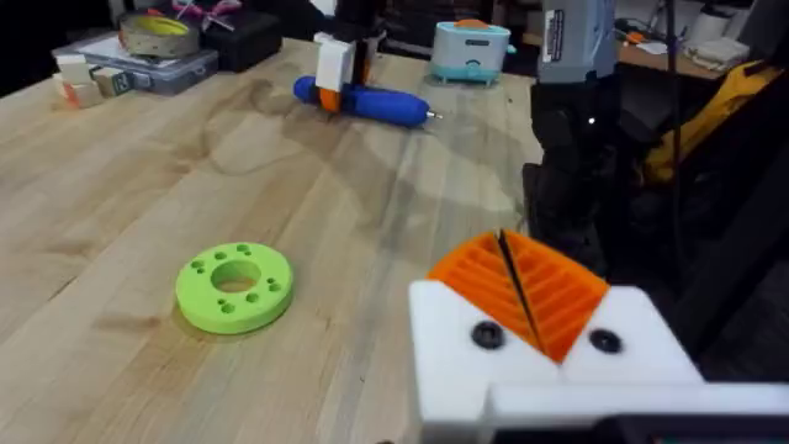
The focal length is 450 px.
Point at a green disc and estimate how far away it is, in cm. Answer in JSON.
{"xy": [234, 283], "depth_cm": 37.4}
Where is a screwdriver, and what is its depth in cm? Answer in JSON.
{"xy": [387, 105], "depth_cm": 63.3}
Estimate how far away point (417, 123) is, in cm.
64.3
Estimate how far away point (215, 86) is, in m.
0.699
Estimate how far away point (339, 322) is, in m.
0.354
